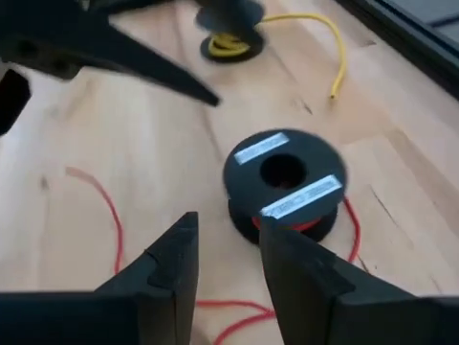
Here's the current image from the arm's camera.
Should the photographer's focus distance for the spool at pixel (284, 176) be set nearer or farther compared with that for the labelled disc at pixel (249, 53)?
nearer
If detections are sorted by top-left-origin y in ascending order, which comes first, the labelled disc or the spool?
the labelled disc
Suppose both were swapped for identical balls at the same spots. Which ball would appear tinier, the spool or the labelled disc?
the labelled disc
